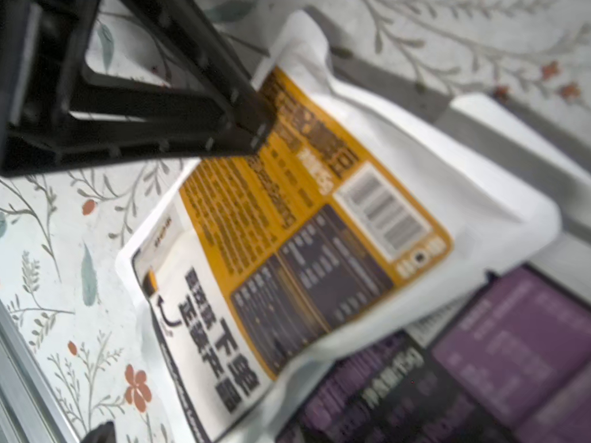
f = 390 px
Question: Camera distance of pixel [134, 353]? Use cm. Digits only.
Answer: 16.4

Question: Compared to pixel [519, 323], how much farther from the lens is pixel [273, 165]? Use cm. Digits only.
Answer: 2.5

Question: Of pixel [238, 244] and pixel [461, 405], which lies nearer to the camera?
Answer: pixel [461, 405]

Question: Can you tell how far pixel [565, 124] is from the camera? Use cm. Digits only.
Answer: 11.0

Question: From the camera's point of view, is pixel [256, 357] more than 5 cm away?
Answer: yes

